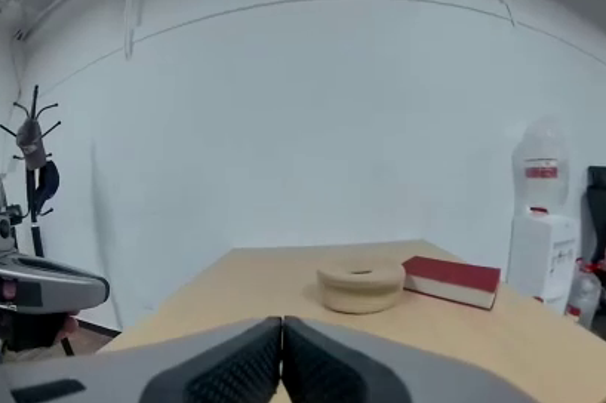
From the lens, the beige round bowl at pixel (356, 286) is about 47.6 cm away.
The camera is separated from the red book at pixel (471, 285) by 43.2 cm.
